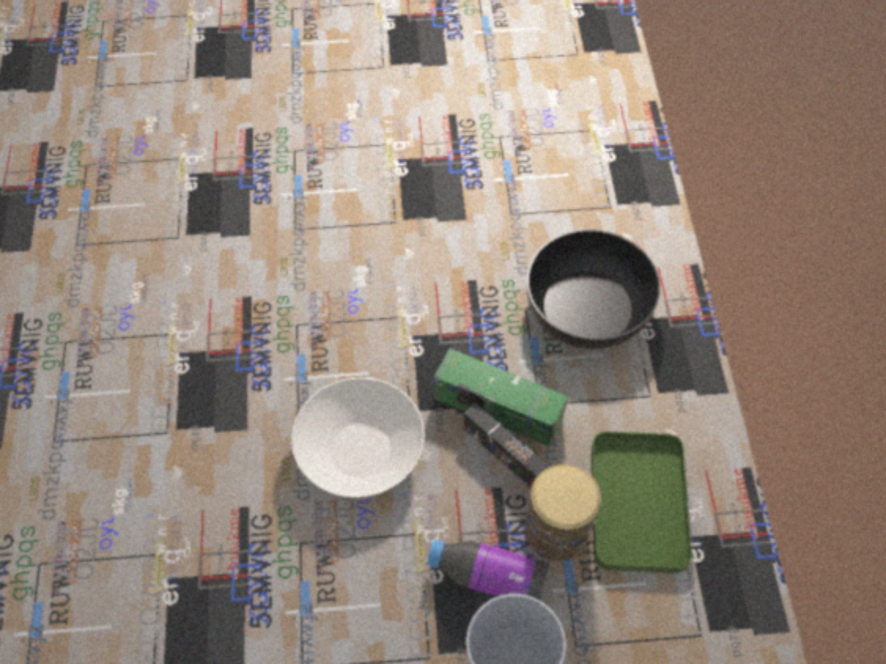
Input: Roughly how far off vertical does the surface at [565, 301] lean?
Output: around 90 deg
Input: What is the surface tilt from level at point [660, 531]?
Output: around 0 deg
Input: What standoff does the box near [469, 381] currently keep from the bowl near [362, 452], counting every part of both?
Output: around 3.6 centimeters
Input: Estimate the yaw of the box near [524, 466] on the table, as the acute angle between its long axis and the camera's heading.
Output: around 45 deg
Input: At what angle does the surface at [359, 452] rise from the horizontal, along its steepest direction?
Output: around 0 deg
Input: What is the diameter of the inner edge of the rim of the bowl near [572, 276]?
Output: around 16.2 centimeters
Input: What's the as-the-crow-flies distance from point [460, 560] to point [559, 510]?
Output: around 12.5 centimeters
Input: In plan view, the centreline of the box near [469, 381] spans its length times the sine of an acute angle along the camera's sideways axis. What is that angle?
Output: around 64 deg
